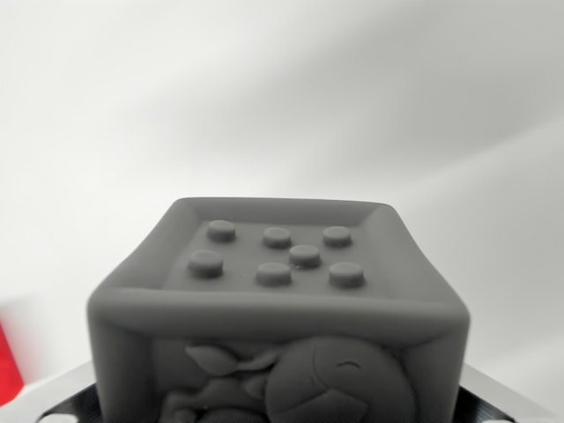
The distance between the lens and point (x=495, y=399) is 8.2 centimeters.
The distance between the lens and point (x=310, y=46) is 22.6 centimeters.
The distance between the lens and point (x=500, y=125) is 23.8 centimeters.
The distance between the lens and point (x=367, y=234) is 9.6 centimeters.
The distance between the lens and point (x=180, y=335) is 7.0 centimeters.
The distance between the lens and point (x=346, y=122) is 23.7 centimeters.
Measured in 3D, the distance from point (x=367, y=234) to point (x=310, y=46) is 15.8 centimeters.
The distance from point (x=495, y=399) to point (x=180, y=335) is 5.8 centimeters.
